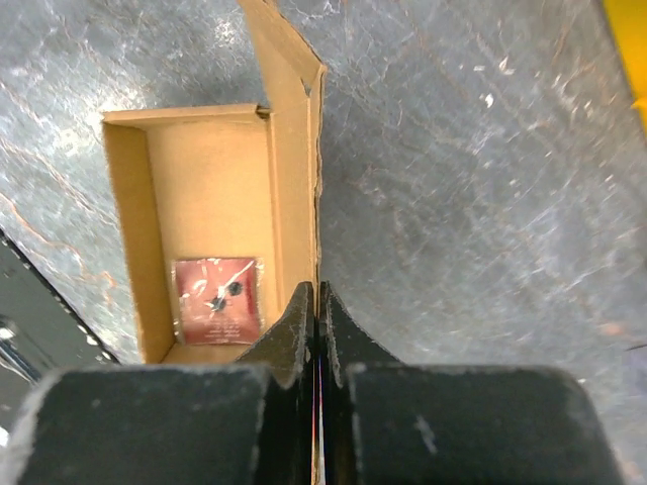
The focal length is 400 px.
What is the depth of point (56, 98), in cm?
26.4
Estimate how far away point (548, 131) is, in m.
0.290
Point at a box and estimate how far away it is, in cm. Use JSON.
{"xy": [214, 181], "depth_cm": 28.0}
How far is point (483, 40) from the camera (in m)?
0.270
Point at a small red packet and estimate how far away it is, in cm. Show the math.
Location: (216, 287)
Edges: (179, 303), (256, 298)
Apparent span = sqrt((256 - 179)**2 + (303 - 298)**2) = 77 px
True span ~ 5.9 cm
Depth = focal length * true span / apparent span = 400 * 5.9 / 77 = 30.6 cm
